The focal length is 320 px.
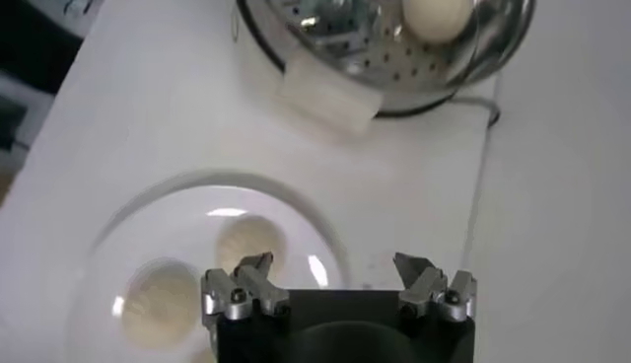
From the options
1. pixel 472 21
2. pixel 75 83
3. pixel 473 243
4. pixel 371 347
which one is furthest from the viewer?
pixel 473 243

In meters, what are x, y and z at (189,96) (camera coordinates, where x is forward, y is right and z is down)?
(0.411, -0.165, -0.111)

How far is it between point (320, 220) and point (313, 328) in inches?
11.70

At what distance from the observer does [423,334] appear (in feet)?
0.45

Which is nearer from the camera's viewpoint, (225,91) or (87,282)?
(87,282)

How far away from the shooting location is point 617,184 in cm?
57.5

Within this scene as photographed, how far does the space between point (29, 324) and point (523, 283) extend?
2.107 ft

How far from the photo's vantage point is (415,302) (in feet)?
0.48

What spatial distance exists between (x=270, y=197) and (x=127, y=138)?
0.614 ft

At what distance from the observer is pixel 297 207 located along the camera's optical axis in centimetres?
42.7

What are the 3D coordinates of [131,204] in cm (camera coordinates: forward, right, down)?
(37.8, -22.1, 2.6)

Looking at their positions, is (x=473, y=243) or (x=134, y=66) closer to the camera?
(x=134, y=66)

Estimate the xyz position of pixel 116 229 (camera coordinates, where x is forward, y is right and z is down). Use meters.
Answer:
(0.368, -0.232, 0.053)

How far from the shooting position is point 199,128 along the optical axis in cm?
40.9

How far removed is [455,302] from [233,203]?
29.4 centimetres

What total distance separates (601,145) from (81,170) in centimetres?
81.9

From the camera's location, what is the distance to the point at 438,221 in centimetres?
47.9

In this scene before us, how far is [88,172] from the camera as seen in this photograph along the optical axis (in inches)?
14.64

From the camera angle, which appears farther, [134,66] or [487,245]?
[487,245]

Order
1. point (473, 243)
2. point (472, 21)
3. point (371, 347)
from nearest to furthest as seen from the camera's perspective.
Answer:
point (371, 347) → point (472, 21) → point (473, 243)

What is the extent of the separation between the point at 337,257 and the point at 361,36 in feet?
0.89

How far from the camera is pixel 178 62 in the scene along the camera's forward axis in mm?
414

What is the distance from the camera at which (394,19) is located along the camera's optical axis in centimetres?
34.1
